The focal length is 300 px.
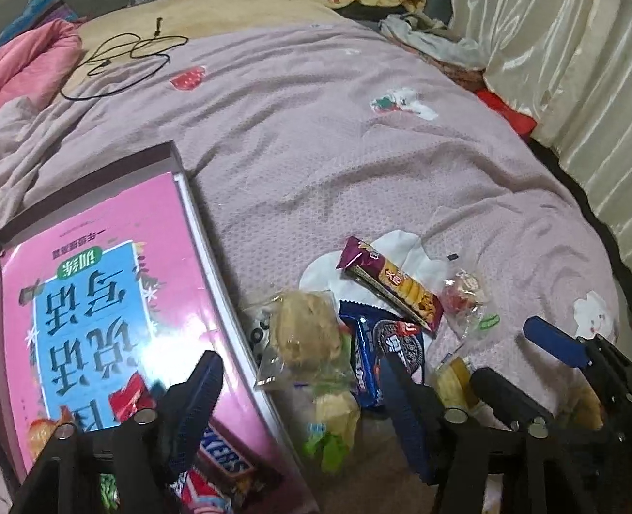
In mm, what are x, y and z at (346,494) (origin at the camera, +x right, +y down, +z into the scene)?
(21, 145, 141)

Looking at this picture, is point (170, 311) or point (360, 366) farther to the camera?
point (170, 311)

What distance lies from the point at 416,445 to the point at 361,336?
98 millimetres

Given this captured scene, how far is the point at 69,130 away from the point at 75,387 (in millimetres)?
360

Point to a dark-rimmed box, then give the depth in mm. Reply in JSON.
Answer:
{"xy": [184, 220], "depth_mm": 223}

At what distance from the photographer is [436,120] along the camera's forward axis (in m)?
0.318

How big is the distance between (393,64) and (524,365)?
1.545 feet

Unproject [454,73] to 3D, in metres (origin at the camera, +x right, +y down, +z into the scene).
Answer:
(0.618, -0.823, 1.039)

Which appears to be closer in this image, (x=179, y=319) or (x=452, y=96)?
(x=179, y=319)

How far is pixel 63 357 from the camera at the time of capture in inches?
6.06

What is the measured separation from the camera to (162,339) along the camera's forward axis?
0.176 metres

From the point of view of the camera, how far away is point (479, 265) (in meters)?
0.236

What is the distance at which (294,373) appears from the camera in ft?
0.479

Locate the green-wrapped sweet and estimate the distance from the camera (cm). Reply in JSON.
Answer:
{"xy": [332, 426], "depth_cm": 15.0}

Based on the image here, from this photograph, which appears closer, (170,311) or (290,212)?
(170,311)

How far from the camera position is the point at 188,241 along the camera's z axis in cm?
21.4

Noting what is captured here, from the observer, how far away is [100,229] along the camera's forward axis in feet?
0.692

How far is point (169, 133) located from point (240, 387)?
266mm

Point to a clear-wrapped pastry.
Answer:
(303, 336)

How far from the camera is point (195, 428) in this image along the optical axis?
0.078 meters
